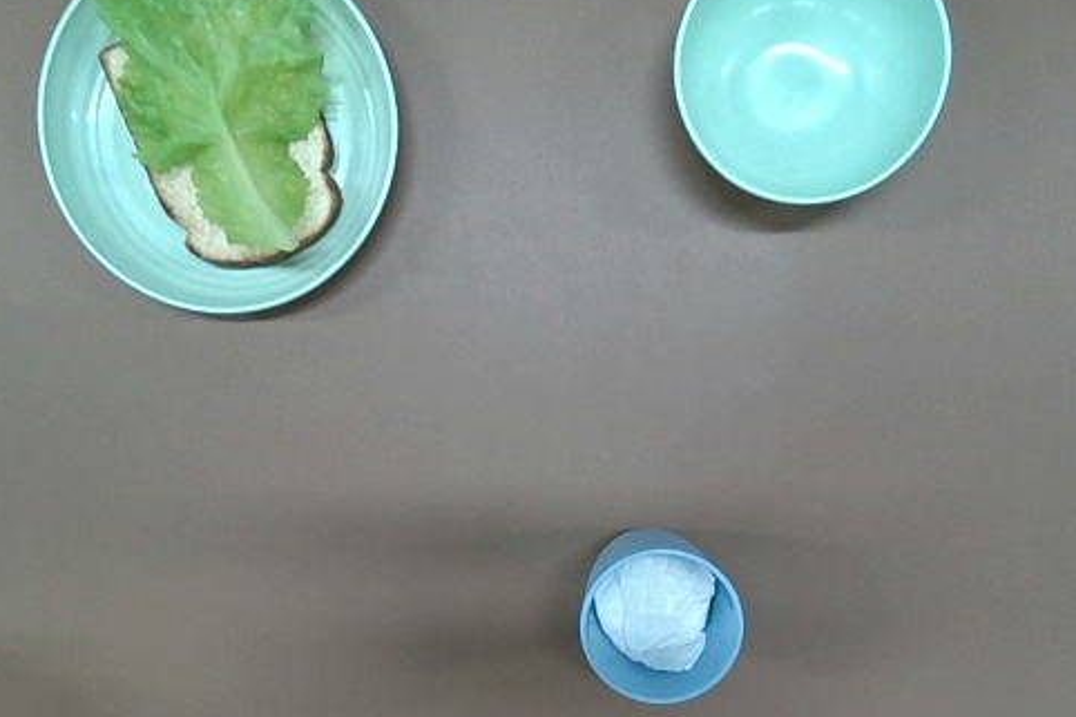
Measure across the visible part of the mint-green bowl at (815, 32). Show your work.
Physical size ≈ 13.4 cm
Edge pixels: (675, 68), (949, 68)
Size in pixels = 949 - 675 = 274 px
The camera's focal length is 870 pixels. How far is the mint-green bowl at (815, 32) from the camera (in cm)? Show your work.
Distance = focal length · physical size / size in pixels = 870 · 13.4 / 274 = 42.5 cm
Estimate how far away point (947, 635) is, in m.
0.524
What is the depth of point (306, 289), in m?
0.481
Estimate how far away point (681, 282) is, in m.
0.497
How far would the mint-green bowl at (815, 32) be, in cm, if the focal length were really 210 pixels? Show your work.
Distance = focal length · physical size / size in pixels = 210 · 13.4 / 274 = 10.3 cm
